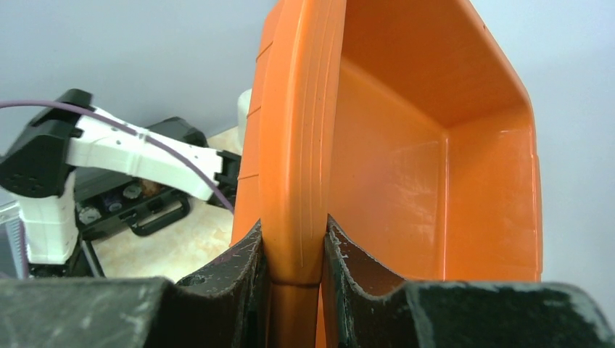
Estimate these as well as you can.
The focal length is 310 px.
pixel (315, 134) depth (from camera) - 116mm
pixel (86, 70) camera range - 695mm
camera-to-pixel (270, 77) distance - 117mm
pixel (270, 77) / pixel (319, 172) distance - 40mm
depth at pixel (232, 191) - 459mm
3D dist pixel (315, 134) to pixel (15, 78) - 800mm
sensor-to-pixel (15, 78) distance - 624mm
